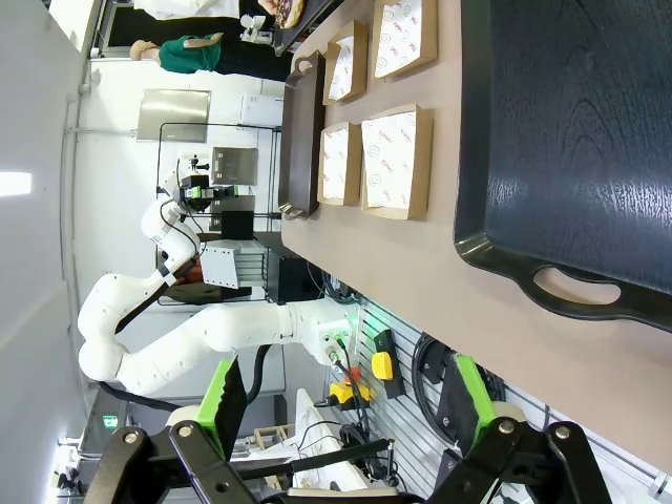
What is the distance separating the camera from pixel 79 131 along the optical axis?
11.241ft

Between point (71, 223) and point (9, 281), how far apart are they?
1.524 meters

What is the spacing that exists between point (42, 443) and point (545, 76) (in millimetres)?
3847

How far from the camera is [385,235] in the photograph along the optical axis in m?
0.568

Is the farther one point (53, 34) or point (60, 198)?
point (60, 198)

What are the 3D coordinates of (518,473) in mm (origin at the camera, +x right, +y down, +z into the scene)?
(52, 61, 89)

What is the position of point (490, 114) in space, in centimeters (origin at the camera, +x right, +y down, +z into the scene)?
(15.7, -14.9, 34.9)

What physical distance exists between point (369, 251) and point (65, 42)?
159.64 inches

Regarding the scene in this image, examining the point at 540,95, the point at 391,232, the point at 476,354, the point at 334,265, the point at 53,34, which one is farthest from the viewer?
the point at 53,34

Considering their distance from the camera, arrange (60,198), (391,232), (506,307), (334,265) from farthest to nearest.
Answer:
(60,198)
(334,265)
(391,232)
(506,307)

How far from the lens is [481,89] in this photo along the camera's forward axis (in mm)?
346

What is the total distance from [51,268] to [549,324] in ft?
13.357

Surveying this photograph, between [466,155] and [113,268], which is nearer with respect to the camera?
[466,155]

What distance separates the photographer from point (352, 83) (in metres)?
0.607

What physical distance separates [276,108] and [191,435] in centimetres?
441.3

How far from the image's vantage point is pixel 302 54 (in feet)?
3.144

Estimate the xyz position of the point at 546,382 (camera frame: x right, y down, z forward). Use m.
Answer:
(0.191, 0.111, 0.299)

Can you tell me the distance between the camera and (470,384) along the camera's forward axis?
0.377ft

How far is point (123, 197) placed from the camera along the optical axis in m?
3.736

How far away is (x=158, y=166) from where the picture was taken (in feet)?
12.497

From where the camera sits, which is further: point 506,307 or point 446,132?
point 446,132

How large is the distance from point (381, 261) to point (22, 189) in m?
3.261

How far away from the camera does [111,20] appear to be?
3343 millimetres
